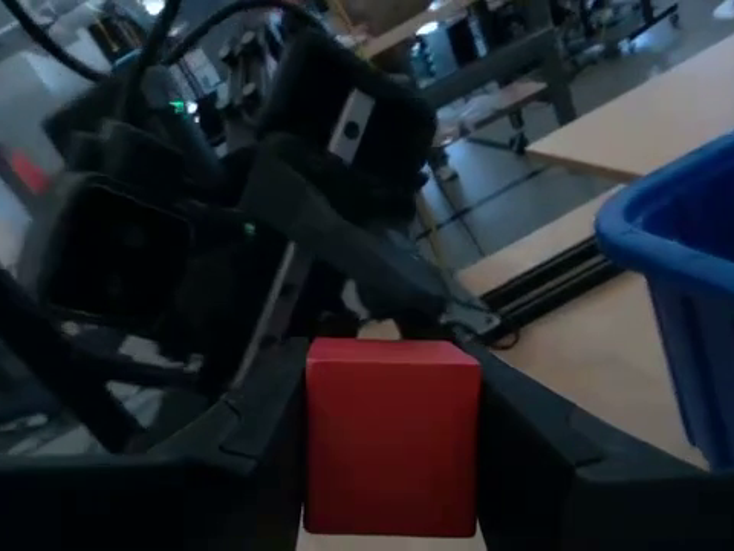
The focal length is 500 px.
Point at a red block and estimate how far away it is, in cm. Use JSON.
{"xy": [393, 436], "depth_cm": 8.4}
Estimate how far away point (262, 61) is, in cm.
40.5
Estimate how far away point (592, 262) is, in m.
0.611
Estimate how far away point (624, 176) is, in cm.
80.2
